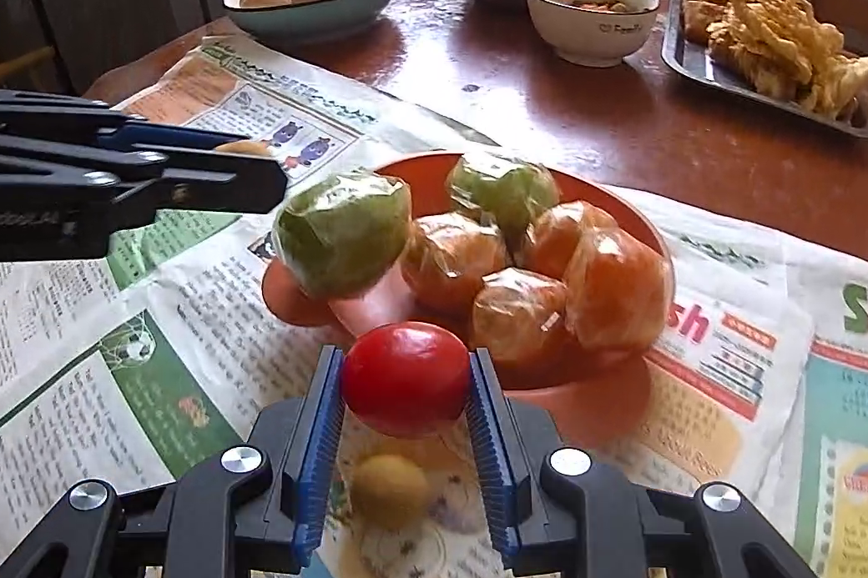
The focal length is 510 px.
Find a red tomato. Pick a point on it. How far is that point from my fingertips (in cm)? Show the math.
Where the fingertips would meet: pixel (408, 380), depth ≈ 12.9 cm
Red tomato: pixel (402, 374), depth ≈ 10.8 cm
Forward = object depth - fingertip depth = 10.8 - 12.9 = -2.1 cm
Right of the fingertips ≈ -0.1 cm
Down from the fingertips ≈ -0.7 cm
Total distance = √(forward² + right² + down²) = √((-2.1)² + (-0.1)² + (-0.7)²) = 2.2 cm
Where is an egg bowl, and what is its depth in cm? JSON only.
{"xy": [337, 17], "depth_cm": 43.8}
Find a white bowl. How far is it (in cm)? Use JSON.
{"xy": [598, 40], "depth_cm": 35.8}
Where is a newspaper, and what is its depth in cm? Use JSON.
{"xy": [124, 367], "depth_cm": 21.0}
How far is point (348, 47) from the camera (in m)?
0.457
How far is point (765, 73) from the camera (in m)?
0.336
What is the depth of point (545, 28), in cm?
38.6
